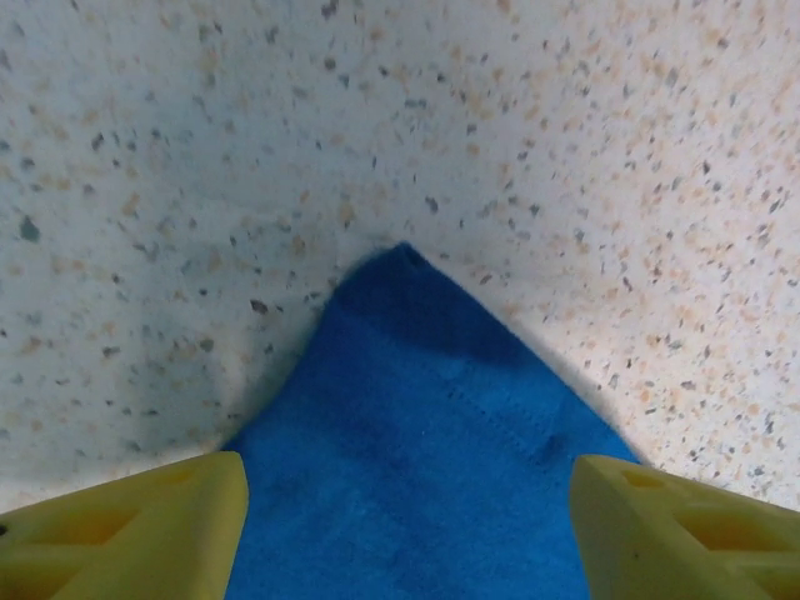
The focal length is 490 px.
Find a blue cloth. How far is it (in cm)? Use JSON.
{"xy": [409, 456], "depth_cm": 11.2}
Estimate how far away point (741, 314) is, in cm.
13.5
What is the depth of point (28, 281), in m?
0.091
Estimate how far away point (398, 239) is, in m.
0.109
